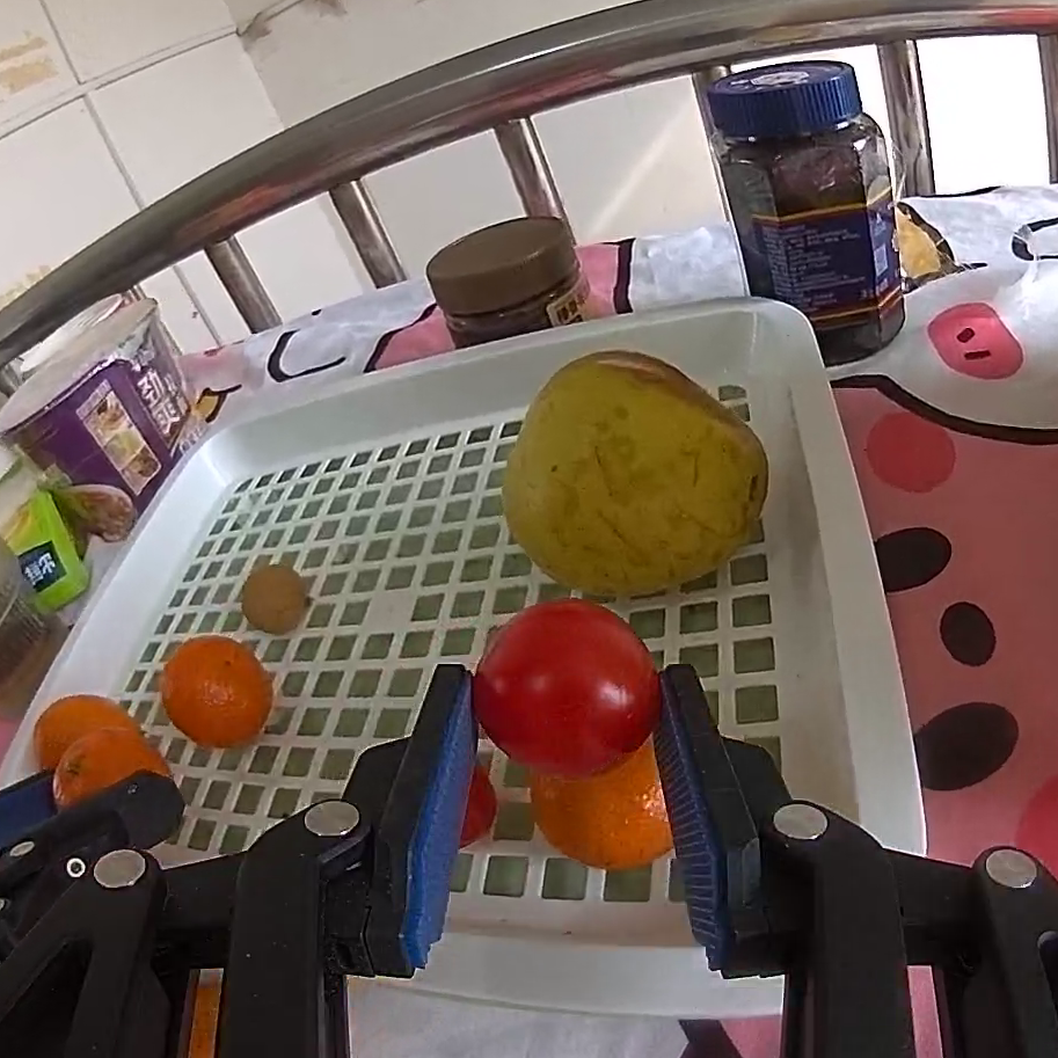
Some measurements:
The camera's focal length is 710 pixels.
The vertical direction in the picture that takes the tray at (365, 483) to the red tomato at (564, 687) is down.
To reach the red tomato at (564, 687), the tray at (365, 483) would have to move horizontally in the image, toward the right.
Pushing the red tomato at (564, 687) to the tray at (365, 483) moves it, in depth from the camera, farther
